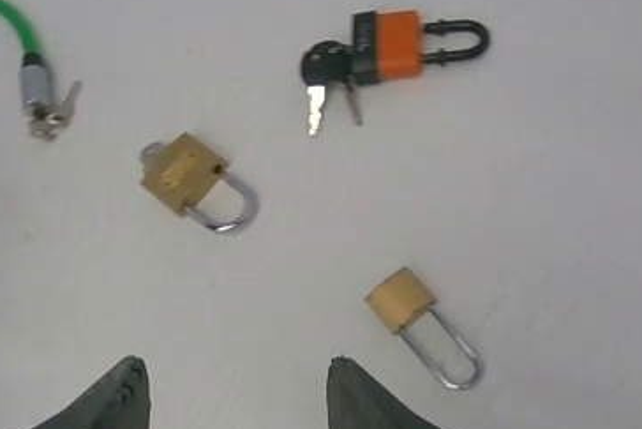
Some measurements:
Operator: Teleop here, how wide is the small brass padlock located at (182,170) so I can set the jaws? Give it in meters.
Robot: 0.049m
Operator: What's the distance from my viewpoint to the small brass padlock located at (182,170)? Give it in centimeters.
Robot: 45.6cm
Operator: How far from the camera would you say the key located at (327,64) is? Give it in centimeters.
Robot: 43.7cm
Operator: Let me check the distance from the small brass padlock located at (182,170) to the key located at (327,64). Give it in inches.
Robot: 4.5in
